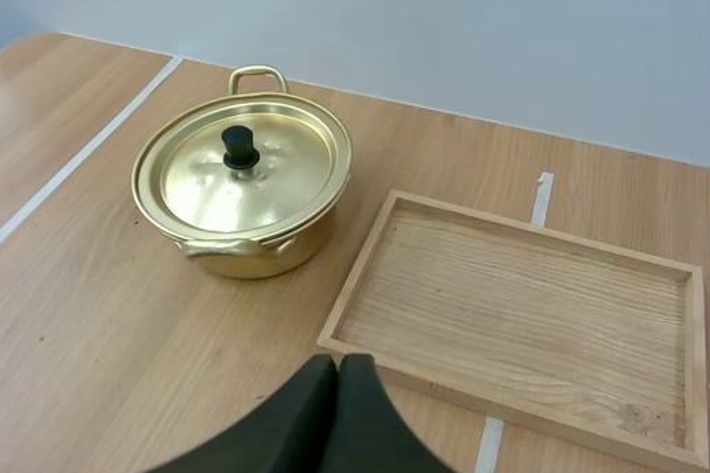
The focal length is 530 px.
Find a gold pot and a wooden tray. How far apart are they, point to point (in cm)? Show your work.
Gold pot: pixel (242, 179), depth ≈ 40.1 cm
Wooden tray: pixel (558, 334), depth ≈ 39.5 cm
Gap in the image plane ≈ 26.4 cm
Depth gap = 40.1 - 39.5 = 0.6 cm
Distance = √(gap in the image plane² + depth gap²) = √(26.4² + 0.6²) = 26.4 cm
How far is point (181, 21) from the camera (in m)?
0.593
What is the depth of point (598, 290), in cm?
42.0
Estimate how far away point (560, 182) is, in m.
0.507
